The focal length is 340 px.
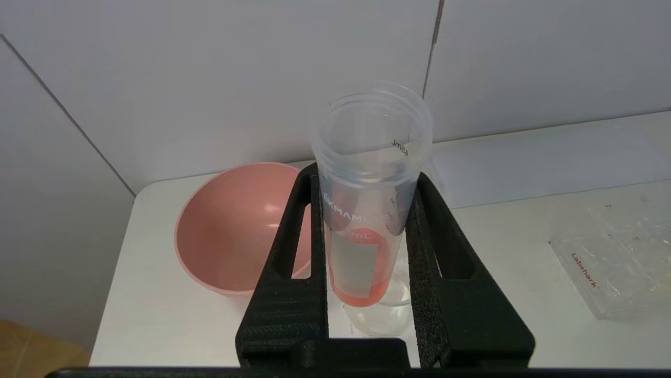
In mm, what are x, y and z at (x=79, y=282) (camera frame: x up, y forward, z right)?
(-179, 628, -473)

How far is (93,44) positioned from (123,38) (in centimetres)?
2.9

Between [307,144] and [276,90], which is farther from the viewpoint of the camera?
[307,144]

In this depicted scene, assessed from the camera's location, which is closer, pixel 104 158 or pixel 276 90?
pixel 276 90

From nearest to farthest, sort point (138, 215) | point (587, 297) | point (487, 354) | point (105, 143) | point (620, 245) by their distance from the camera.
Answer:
point (487, 354), point (620, 245), point (587, 297), point (105, 143), point (138, 215)

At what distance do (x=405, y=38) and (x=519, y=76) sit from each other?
169 millimetres

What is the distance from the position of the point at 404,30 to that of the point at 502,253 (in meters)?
0.264

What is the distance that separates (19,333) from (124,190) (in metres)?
1.114

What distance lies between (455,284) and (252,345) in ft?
0.148

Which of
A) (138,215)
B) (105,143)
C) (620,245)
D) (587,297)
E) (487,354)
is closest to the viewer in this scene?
(487,354)

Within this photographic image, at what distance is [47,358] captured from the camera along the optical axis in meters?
1.055

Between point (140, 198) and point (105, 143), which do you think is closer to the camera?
point (105, 143)

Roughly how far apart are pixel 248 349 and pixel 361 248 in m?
0.059

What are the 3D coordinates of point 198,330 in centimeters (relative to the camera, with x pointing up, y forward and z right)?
(-14.5, 33.9, -13.4)

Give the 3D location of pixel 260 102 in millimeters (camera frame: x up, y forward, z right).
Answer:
(97, 389, -82)

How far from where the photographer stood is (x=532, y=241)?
37.9cm

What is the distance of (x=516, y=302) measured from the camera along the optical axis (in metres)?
0.339

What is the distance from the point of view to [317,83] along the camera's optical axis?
383mm

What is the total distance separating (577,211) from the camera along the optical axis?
40.0 centimetres

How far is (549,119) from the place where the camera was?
48.7cm

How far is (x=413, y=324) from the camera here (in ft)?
1.086

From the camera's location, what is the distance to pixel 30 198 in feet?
1.443

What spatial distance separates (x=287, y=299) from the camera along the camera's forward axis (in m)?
0.075
